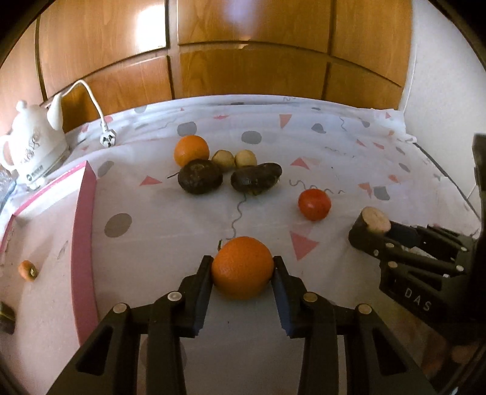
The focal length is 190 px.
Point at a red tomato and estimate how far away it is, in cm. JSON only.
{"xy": [314, 204], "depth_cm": 14.9}
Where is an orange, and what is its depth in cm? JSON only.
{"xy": [242, 273], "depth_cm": 9.5}
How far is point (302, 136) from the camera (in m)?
0.275
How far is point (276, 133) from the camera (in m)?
0.273
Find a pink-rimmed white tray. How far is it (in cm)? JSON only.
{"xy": [87, 213], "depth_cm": 13.7}
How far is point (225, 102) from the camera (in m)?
0.365
